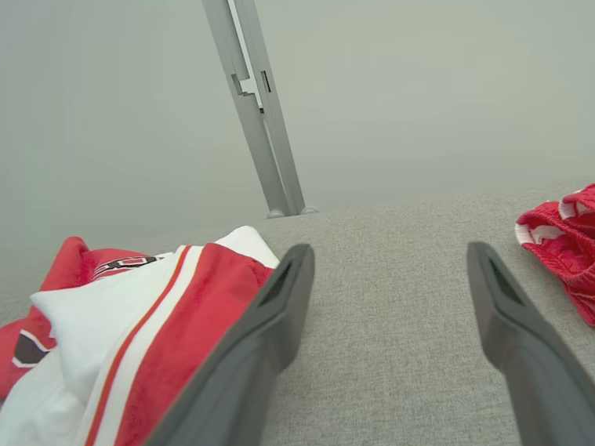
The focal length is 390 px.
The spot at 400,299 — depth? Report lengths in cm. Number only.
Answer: 28.2
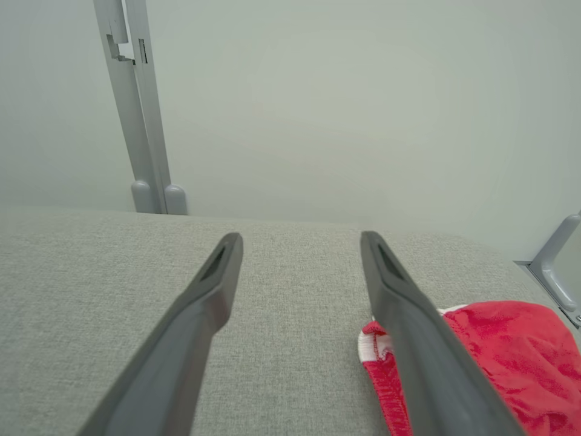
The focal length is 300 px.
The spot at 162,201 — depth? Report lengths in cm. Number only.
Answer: 63.8
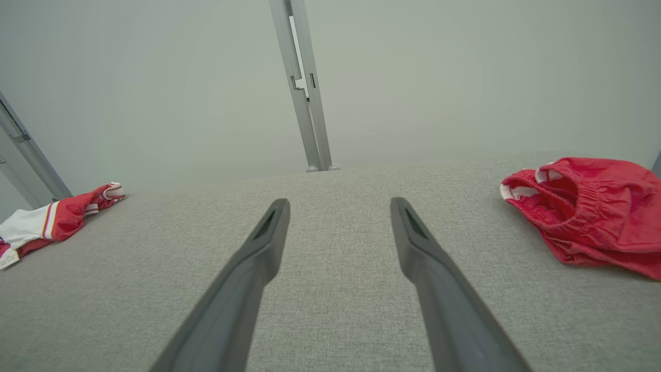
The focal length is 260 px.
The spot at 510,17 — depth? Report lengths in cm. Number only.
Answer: 53.7
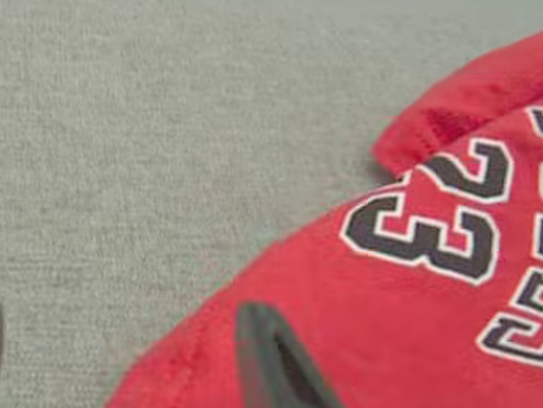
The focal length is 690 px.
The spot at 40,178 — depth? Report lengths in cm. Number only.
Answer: 18.7
